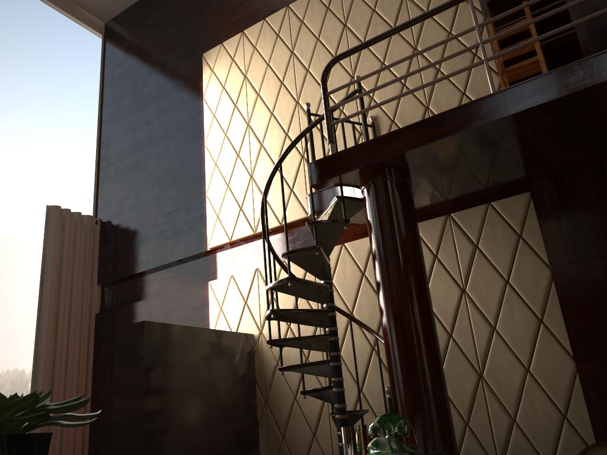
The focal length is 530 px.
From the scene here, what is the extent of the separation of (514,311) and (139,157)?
458 cm

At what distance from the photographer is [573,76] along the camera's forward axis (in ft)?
8.67

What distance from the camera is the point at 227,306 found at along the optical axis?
4.89m

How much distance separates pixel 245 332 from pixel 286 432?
94 centimetres

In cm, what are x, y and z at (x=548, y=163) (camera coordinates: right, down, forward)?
(158, -41, 339)

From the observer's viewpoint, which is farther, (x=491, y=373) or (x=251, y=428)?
(x=251, y=428)

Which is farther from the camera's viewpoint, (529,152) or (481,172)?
(481,172)

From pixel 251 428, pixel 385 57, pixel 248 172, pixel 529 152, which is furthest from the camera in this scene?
pixel 248 172

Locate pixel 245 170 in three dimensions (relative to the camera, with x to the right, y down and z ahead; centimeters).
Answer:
(-58, -56, 520)

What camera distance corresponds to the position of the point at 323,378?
417 cm

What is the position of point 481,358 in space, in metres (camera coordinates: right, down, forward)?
(1.20, 0.88, 3.55)

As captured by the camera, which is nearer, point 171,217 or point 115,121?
point 171,217

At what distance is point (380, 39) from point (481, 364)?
2258 millimetres

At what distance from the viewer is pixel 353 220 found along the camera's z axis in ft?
13.3

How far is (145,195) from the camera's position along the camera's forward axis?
19.8ft

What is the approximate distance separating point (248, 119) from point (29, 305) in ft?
11.1

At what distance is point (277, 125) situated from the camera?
5.11m

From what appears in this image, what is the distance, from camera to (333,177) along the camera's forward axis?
3.30 metres

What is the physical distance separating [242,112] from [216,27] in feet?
4.40

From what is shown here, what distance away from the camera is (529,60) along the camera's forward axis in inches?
133

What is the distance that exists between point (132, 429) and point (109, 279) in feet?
9.34

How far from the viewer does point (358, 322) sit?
3.97 metres

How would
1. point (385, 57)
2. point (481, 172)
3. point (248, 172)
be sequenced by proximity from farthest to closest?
point (248, 172) → point (385, 57) → point (481, 172)
